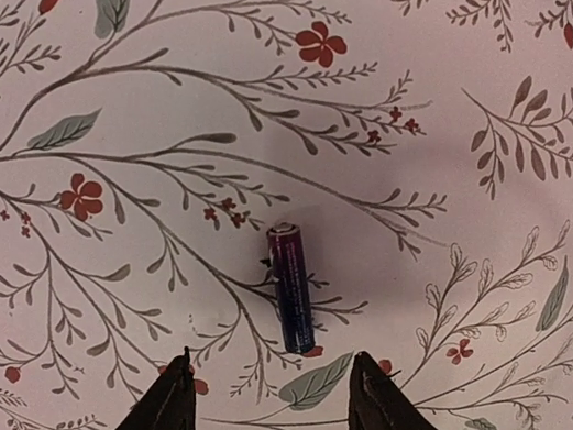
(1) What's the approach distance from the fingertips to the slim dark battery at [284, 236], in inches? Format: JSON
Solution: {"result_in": 1.1}
